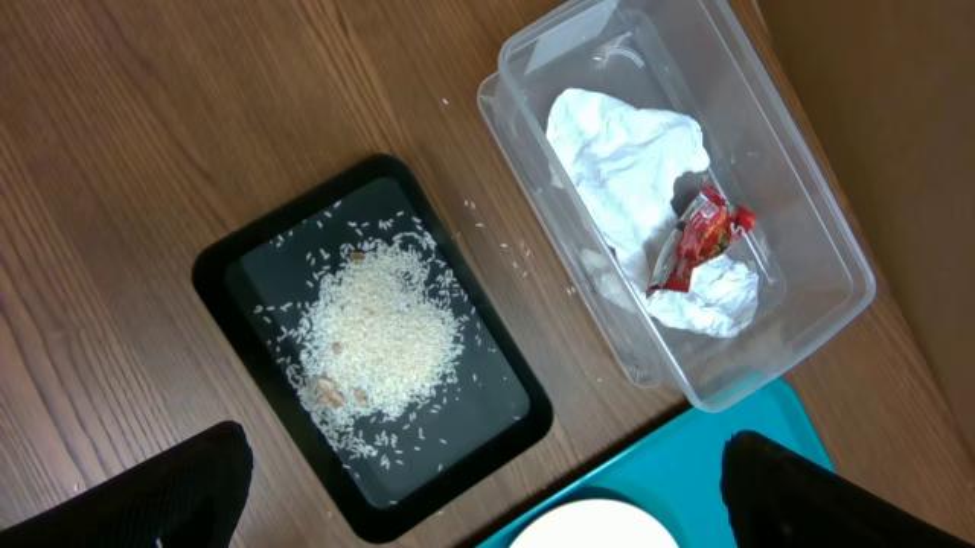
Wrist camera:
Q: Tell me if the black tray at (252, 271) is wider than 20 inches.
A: no
